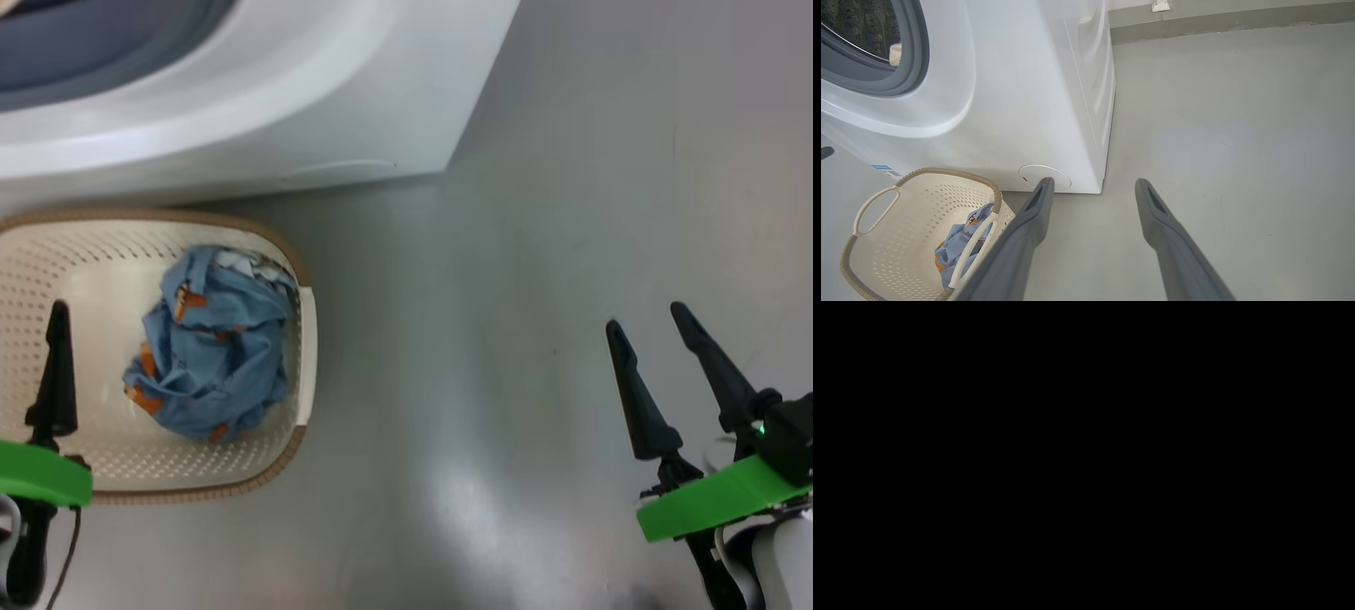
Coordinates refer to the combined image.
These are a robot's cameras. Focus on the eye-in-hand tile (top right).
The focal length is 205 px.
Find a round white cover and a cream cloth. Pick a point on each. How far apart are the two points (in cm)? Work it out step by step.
Round white cover: at (1040, 170), depth ≈ 38.6 cm
Cream cloth: at (895, 55), depth ≈ 33.2 cm
Difference in the image plane ≈ 31.3 cm
Depth difference = 38.6 - 33.2 = 5.4 cm
Distance = √(difference in the image plane² + depth difference²) = √(31.3² + 5.4²) = 31.8 cm
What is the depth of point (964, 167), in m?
0.421
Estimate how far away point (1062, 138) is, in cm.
30.5
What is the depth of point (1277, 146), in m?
0.434
